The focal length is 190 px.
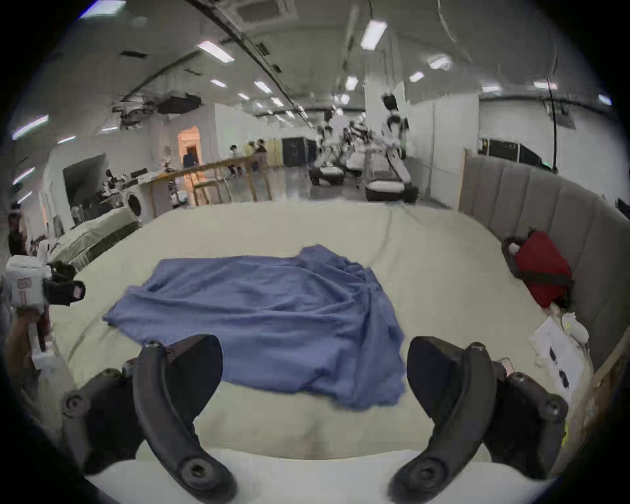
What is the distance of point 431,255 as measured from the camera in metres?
0.530

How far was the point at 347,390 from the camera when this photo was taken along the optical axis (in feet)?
0.689

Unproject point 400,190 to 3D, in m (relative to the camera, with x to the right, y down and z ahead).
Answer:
(1.112, -0.806, 2.192)

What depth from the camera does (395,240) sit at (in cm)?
62.6

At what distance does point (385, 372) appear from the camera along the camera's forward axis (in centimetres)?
22.9

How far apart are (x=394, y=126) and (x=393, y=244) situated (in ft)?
6.721

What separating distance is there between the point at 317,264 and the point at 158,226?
1.059 m

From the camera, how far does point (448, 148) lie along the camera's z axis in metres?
2.048

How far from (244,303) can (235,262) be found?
0.605ft

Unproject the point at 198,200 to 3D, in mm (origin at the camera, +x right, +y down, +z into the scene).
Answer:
(-2184, -967, 2979)

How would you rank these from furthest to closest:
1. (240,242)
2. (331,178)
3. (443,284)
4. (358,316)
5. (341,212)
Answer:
(331,178) → (341,212) → (240,242) → (443,284) → (358,316)

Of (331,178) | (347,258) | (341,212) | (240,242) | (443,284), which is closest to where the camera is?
(443,284)

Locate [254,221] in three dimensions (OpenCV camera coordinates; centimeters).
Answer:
(-27.4, -14.0, 81.3)

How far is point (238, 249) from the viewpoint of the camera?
575mm

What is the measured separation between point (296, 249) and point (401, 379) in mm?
448

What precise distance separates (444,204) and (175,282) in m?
3.252

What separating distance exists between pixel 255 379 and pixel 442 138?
345.2cm

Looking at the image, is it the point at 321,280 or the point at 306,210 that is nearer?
the point at 321,280

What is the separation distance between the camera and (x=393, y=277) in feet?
1.436

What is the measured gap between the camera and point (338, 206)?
1.021m

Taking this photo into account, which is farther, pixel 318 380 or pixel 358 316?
pixel 358 316

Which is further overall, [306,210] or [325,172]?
[325,172]

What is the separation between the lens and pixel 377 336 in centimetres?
28.8
